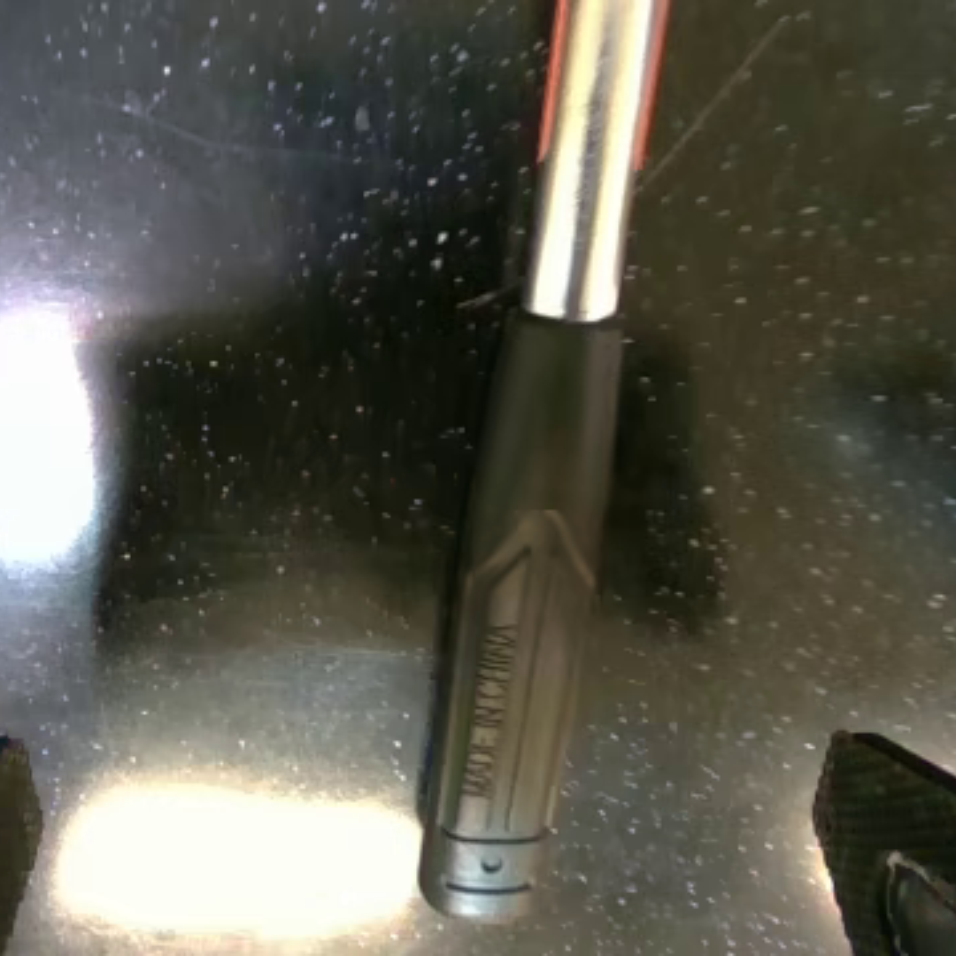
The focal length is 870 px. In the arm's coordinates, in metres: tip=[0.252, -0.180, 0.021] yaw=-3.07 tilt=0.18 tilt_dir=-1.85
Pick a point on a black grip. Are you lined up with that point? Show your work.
Black grip: pixel (513, 667)
Where the gripper would land: (428, 723)
Error right in the picture ≈ 0.009 m
Error up in the picture ≈ 0.009 m
Picture right, in the arm's axes = (cos(yaw), sin(yaw)) = (cos(-3.07), sin(-3.07)) = (-0.997, -0.072)
Picture up, in the arm's axes = (-sin(yaw), cos(yaw)) = (0.072, -0.997)
Move = error right · picture right + error up · picture up = 0.009 · (-0.997, -0.072) + 0.009 · (0.072, -0.997) = (-0.008, -0.010) m
Target = tip + move = (0.252, -0.180) + (-0.008, -0.010) = (0.244, -0.190) m
Length of the move = √((-0.008)² + (-0.010)²) = 0.013 m
Lined up (within 0.02 m)? 0.013 < 0.02, so yes
